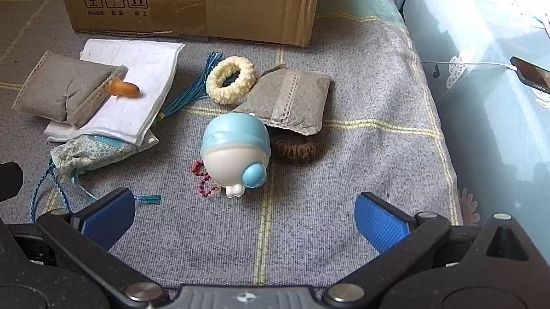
1. After a left-right mirror of this image, would the grey pouch located at (x=64, y=89) sit in the right or left half?
right
2. If the camera had to face the grey pouch located at (x=64, y=89) squarely, which way would it rotate, left or right?
left
